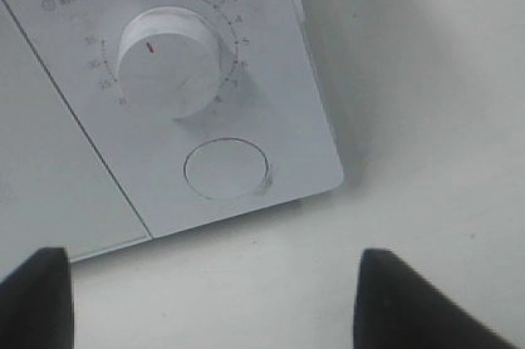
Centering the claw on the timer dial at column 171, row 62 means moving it 1.1 centimeters to the left and 1.8 centimeters up.
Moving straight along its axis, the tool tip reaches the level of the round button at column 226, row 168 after 14.3 centimeters.
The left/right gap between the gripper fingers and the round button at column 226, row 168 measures 1.0 centimeters to the right.
